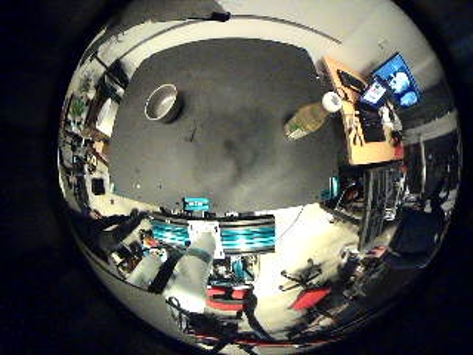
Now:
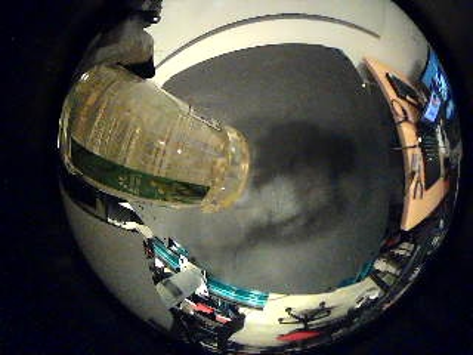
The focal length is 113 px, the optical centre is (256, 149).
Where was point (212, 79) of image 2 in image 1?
[207, 60]
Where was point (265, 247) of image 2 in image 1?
[271, 167]
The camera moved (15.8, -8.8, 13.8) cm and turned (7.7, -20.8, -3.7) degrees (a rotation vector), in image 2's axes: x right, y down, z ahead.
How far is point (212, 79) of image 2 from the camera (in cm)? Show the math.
Same point in image 1: (207, 60)
Lens distortion: too large to triangulate
Estimated depth ≈ 42.8 cm
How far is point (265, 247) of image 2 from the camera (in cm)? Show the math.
Same point in image 1: (271, 167)
Lens distortion: too large to triangulate
Estimated depth ≈ 18.4 cm
